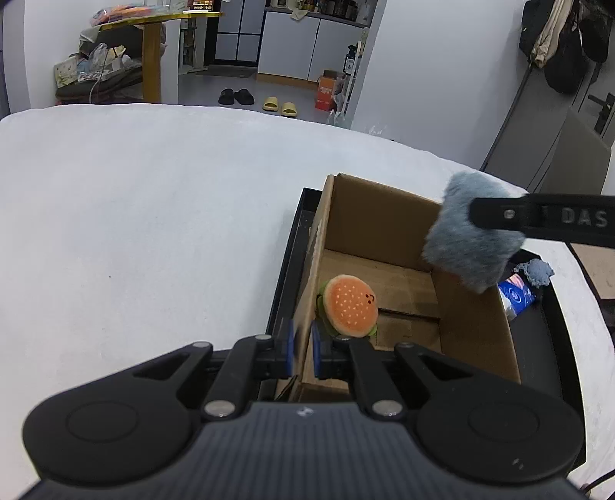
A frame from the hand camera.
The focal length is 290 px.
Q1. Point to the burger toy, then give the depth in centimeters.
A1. (350, 305), 24 cm

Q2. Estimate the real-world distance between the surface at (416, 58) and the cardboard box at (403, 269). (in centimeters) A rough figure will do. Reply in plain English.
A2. ~143 cm

